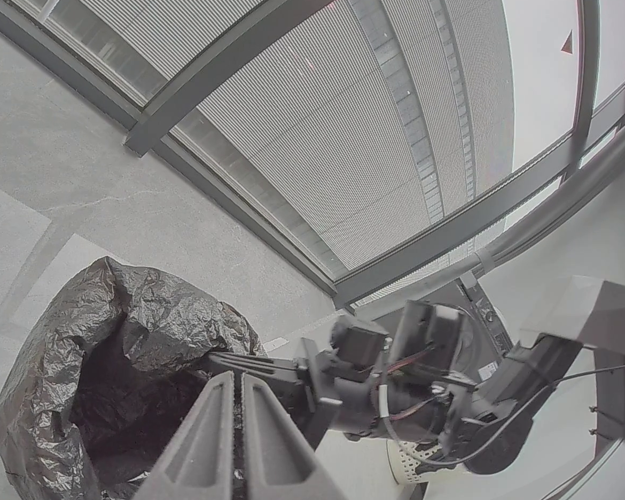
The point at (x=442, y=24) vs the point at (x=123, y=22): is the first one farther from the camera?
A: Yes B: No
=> A
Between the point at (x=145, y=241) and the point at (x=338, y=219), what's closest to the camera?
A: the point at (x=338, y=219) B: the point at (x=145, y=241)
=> B
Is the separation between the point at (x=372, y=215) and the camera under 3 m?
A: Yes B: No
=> A
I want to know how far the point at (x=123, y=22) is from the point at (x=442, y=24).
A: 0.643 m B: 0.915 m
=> B
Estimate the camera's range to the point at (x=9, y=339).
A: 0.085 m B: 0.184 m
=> B
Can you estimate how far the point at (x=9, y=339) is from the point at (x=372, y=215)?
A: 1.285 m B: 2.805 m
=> A
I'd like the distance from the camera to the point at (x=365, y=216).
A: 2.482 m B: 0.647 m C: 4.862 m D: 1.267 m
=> D
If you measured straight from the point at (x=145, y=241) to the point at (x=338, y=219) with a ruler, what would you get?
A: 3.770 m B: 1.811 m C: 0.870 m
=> C
